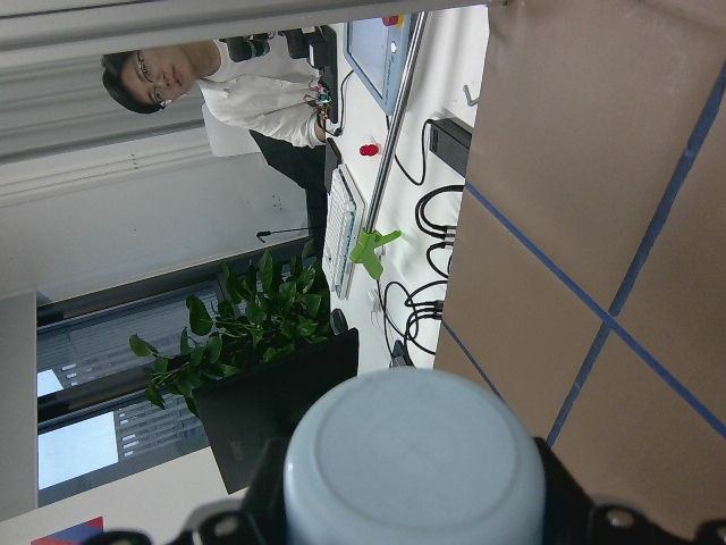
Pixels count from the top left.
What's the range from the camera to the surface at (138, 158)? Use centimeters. 327.6 centimeters
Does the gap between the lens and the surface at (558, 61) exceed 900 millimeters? No
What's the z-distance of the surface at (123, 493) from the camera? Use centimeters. 239.7 centimeters
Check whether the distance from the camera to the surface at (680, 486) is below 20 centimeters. No
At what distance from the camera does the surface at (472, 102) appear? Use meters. 0.689 meters
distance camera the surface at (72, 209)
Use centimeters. 329.0 centimeters
